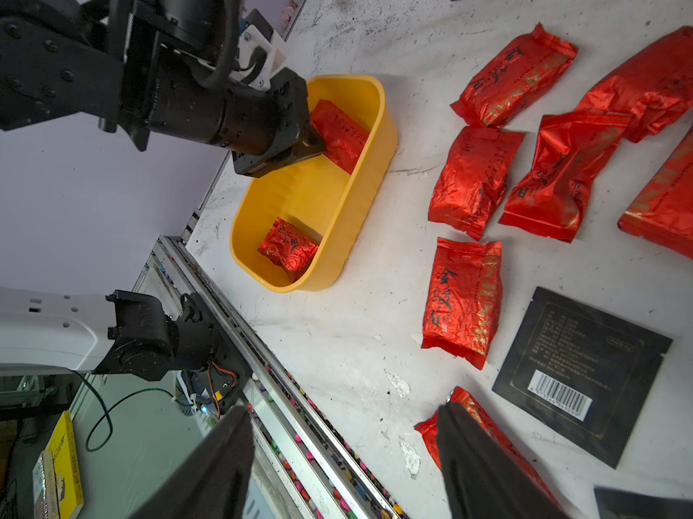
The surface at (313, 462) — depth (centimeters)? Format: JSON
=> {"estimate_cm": 32.3}
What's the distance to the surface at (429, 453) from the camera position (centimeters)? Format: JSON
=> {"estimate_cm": 25.8}
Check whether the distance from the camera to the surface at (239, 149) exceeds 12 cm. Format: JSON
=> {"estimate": true}
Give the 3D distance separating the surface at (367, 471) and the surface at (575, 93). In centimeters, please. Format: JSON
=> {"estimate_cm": 39.1}
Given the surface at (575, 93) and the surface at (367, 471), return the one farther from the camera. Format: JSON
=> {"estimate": "surface at (367, 471)"}
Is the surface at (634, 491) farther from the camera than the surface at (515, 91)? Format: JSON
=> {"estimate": false}
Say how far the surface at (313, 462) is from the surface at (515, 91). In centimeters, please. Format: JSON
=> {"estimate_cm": 40.3}
